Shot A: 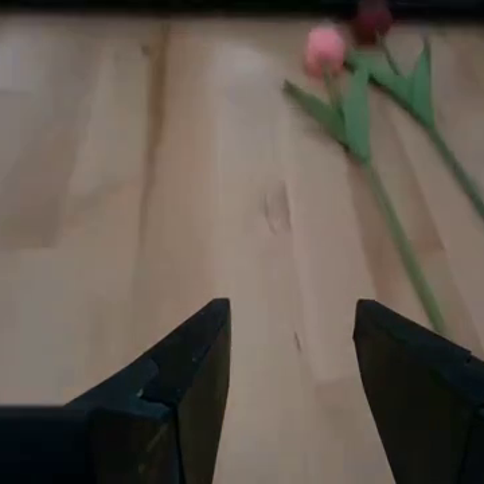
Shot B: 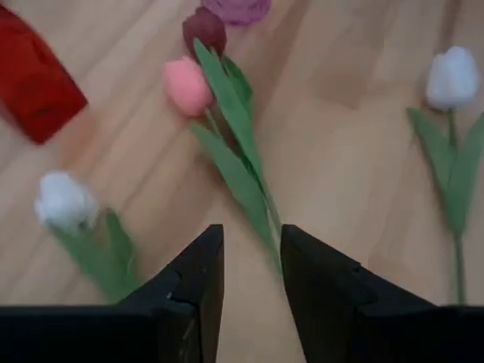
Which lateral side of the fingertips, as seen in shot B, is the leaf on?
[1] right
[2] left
[1] right
